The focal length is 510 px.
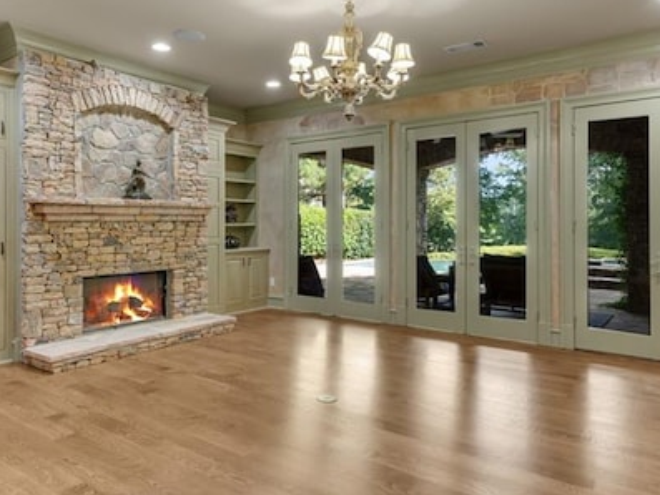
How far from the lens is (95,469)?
278 centimetres

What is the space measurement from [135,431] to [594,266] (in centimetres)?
450

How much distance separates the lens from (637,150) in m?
5.01

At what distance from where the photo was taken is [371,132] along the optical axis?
6720mm

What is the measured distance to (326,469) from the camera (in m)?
2.82

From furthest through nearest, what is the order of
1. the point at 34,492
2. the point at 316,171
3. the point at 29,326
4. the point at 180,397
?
1. the point at 316,171
2. the point at 29,326
3. the point at 180,397
4. the point at 34,492

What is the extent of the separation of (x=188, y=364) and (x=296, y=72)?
2.85 meters

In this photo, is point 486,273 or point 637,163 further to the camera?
point 486,273

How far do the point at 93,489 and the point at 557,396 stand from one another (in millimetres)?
3200

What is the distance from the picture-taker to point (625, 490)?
264 centimetres

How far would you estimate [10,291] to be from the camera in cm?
481

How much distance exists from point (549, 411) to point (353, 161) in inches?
164

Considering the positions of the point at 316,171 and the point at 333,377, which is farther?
the point at 316,171

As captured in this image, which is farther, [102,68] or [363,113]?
[363,113]

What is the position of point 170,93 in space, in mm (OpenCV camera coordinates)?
(-1949, -1880, 6068)

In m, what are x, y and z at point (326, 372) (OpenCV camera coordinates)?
(-0.04, 1.08, 4.56)

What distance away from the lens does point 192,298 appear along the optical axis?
21.0 feet

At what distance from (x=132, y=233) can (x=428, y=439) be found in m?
3.99

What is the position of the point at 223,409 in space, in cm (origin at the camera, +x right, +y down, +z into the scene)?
(-75, 113, 367)

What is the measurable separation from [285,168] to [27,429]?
505 centimetres

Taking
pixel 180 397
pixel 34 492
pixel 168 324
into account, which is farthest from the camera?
pixel 168 324

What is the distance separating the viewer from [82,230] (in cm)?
519

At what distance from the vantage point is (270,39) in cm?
488
